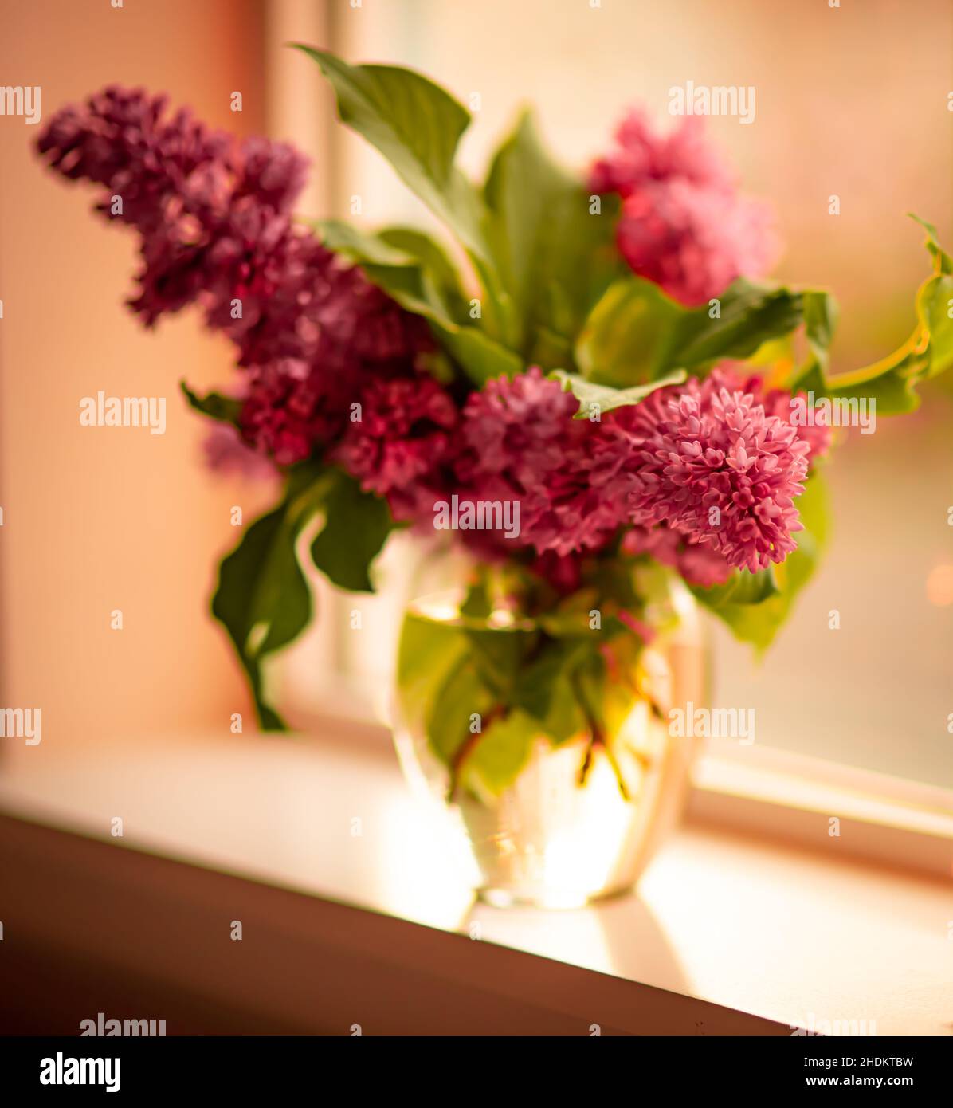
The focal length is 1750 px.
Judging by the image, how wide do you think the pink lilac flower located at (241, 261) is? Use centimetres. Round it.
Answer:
9 centimetres
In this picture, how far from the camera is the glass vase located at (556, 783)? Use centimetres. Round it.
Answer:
74 centimetres
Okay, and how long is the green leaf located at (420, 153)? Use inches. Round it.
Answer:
5 inches
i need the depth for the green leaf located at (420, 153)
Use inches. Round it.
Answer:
28 inches
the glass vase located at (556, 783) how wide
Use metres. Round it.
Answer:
0.13 metres
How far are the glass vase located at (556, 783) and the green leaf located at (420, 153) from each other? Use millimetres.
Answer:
268 millimetres
